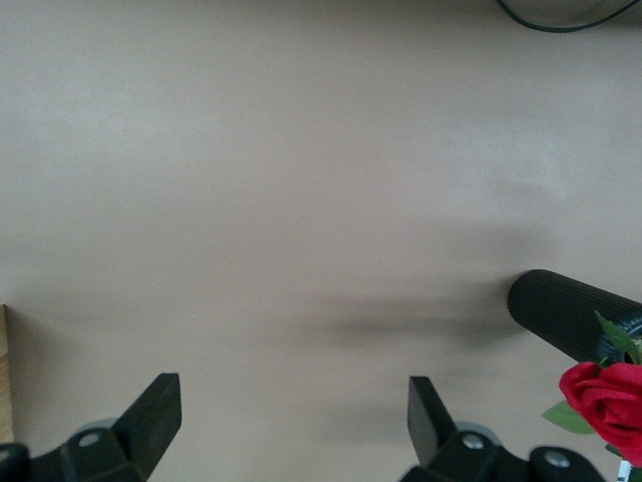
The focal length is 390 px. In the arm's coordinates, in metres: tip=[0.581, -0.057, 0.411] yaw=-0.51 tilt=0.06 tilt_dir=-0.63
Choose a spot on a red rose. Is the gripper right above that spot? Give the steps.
Red rose: at (606, 397)
Going straight down, the gripper lands at: (297, 248)
Error right in the picture ≈ 0.199 m
Error up in the picture ≈ -0.053 m
Picture right, in the arm's axes = (cos(yaw), sin(yaw)) = (cos(-0.51), sin(-0.51)) = (0.873, -0.488)
Picture up, in the arm's axes = (-sin(yaw), cos(yaw)) = (0.488, 0.873)
Move = error right × picture right + error up × picture up = 0.199 × (0.873, -0.488) + (-0.053) × (0.488, 0.873) = (0.148, -0.143) m
Goal = tip + move = (0.581, -0.057) + (0.148, -0.143) = (0.729, -0.200) m
Distance to move = √(0.148² + (-0.143)²) = 0.206 m
Lined up (within 0.02 m)? 0.206 ≥ 0.02, so no
